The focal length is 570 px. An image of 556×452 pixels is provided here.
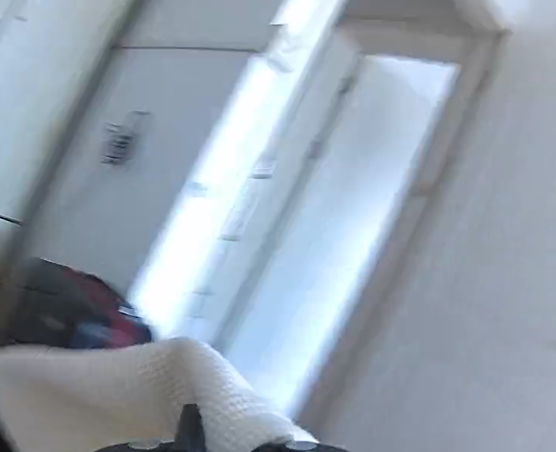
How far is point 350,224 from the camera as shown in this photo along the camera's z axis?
118.20 inches

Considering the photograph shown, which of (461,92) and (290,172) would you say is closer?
(461,92)

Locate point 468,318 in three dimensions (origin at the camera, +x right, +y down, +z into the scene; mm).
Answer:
(621, 284, 1773)

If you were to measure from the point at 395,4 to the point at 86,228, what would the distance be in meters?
1.833

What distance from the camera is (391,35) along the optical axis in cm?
274.2

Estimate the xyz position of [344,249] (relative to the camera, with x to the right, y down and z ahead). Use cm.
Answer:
(34.2, 11.8, 296.4)

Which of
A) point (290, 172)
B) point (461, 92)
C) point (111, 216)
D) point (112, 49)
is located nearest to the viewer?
point (111, 216)

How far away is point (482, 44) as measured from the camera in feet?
7.072

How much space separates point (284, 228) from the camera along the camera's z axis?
297.4 centimetres

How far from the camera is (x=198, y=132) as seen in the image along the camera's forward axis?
1.306m

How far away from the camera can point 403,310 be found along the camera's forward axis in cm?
193.2

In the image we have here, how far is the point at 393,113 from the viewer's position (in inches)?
121.82

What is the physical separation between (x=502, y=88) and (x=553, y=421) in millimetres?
1199

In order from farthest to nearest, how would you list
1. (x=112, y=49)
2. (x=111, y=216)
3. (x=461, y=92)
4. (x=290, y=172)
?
(x=290, y=172), (x=461, y=92), (x=112, y=49), (x=111, y=216)

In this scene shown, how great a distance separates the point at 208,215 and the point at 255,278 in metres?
1.639

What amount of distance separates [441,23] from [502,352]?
58.74 inches

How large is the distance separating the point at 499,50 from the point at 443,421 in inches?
55.28

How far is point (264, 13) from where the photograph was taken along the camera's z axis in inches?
52.37

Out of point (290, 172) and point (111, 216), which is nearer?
point (111, 216)

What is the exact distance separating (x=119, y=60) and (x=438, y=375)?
4.599 ft

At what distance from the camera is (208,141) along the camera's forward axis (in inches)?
50.16

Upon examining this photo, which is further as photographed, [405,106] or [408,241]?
[405,106]

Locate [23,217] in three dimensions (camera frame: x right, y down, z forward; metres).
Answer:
(-0.781, -0.041, 1.654)
